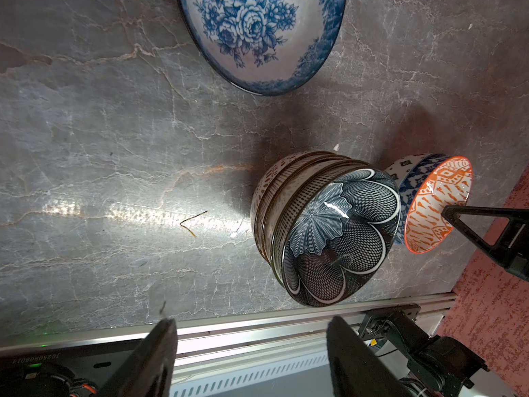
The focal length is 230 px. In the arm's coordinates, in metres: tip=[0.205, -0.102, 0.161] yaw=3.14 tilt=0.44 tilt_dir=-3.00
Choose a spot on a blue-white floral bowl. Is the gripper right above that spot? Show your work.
Blue-white floral bowl: at (263, 39)
Spot straight below the gripper: (184, 194)
Offset right in the picture ≈ 0.076 m
Offset up in the picture ≈ 0.122 m
Picture right, in the arm's axes = (cos(yaw), sin(yaw)) = (cos(3.14), sin(3.14)) = (-1.000, 0.002)
Picture up, in the arm's axes = (-sin(yaw), cos(yaw)) = (-0.002, -1.000)
Move = offset right × picture right + offset up × picture up = 0.076 × (-1.000, 0.002) + 0.122 × (-0.002, -1.000) = (-0.076, -0.122) m
Target = tip + move = (0.205, -0.102) + (-0.076, -0.122) = (0.129, -0.224) m
Length of the move = √((-0.076)² + (-0.122)²) = 0.144 m
Lined up (within 0.02 m)? 0.144 ≥ 0.02, so no
